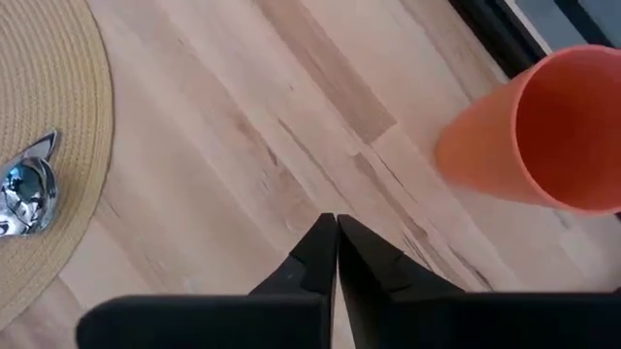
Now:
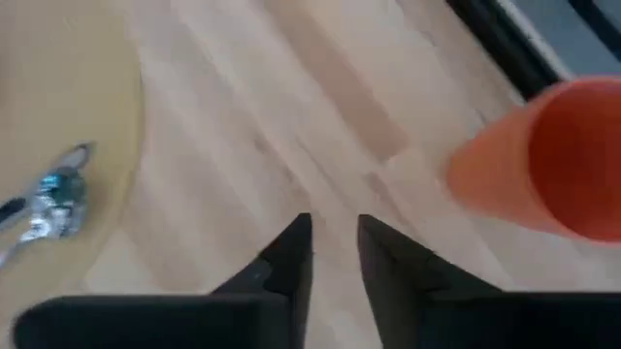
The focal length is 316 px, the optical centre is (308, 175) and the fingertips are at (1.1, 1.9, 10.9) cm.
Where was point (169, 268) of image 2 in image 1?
[152, 261]
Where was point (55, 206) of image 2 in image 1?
[22, 199]
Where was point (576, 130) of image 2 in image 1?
[563, 103]
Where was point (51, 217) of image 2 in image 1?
[18, 213]
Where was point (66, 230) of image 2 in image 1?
[34, 226]
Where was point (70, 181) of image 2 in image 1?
[37, 173]
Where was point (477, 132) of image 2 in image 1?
[463, 109]
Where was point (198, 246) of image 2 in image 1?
[183, 238]
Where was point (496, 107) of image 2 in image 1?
[482, 84]
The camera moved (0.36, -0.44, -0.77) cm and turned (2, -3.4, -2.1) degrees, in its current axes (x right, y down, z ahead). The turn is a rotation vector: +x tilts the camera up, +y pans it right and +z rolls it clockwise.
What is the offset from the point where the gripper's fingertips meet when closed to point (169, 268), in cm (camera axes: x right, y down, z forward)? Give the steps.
Same point in image 1: (152, 261)
Lens distortion: small
With the camera's turn undone = (152, 261) rotated by (-2, 3.4, 2.1) degrees = (170, 265)
Parallax in y = 265 − 268 = -3 px, too small to triangulate
Depth by eye ≈ 23.6 cm
Right of the camera = (x − centre x) × depth ÷ focal length = (169 − 308) × 23.6 ÷ 316 = -10.4 cm
Down from the camera = (y − centre y) × depth ÷ focal length = (268 − 175) × 23.6 ÷ 316 = 6.9 cm
Offset = (right, down, depth) − fingertips = (-10.4, 6.9, 23.6) − (1.1, 1.9, 10.9) = (-11.5, 5.0, 12.7) cm
Between the fingers? no
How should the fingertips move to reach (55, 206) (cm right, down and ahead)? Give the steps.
Same point in image 1: (22, 199)
Lens distortion: small
With the camera's turn undone = (22, 199) rotated by (-2, 3.4, 2.1) degrees = (53, 199)
Parallax in y = 199 − 206 = -7 px, too small to triangulate
Depth by eye ≈ 22.4 cm
Right of the camera ≈ -18.2 cm
Down from the camera ≈ 2.2 cm
Offset = (right, down, depth) − fingertips = (-18.2, 2.2, 22.4) − (1.1, 1.9, 10.9) = (-19.3, 0.3, 11.5) cm
Between the fingers? no
